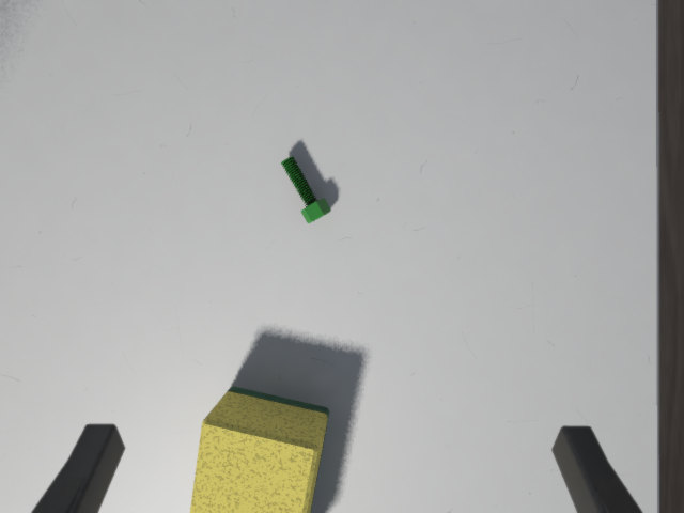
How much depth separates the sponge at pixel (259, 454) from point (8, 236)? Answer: Depth difference is 0.043 m.
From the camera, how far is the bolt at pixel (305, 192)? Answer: That's 0.241 m.
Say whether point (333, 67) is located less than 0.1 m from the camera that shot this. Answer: no
